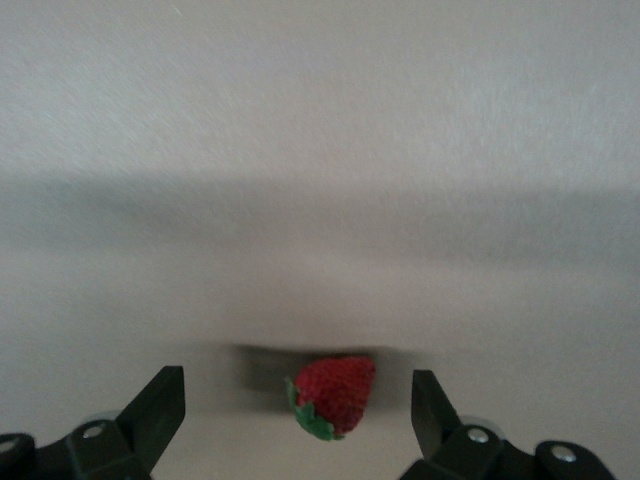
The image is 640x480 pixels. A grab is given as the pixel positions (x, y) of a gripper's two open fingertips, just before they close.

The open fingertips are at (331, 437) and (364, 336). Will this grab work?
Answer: Yes

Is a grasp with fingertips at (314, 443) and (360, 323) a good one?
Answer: Yes

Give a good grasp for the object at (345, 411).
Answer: [[292, 441], [375, 316]]

